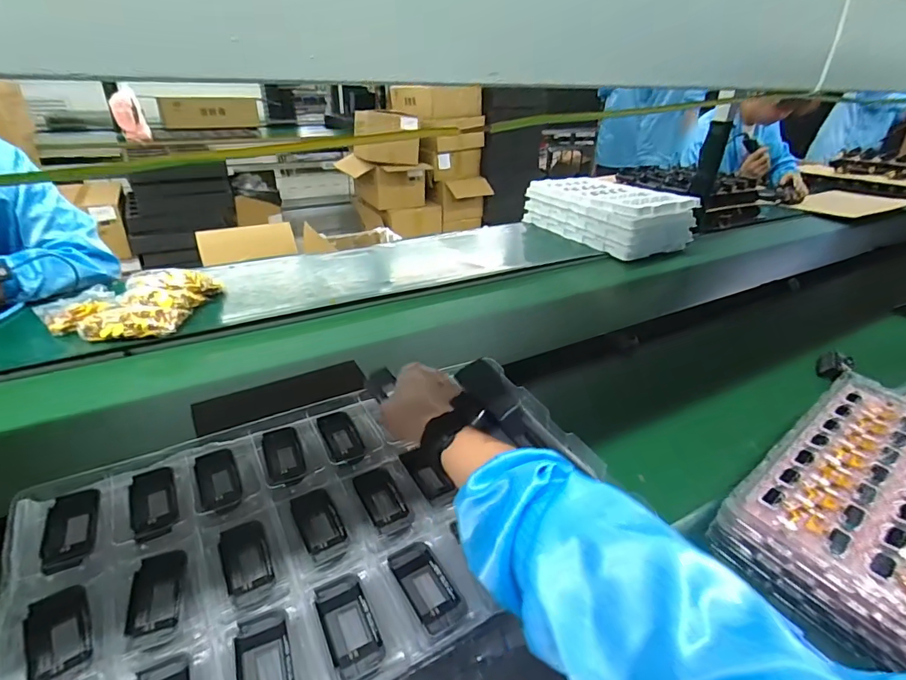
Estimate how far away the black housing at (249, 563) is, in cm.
40.6
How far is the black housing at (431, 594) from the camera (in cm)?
39.3
